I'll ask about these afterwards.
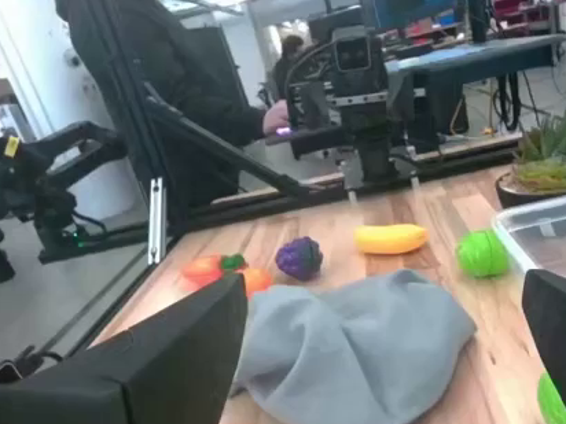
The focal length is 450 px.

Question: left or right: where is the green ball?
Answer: right

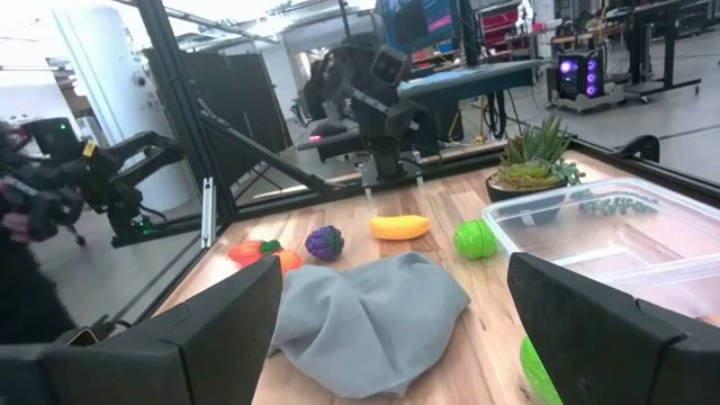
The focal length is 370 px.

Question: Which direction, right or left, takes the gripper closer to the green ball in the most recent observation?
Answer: right

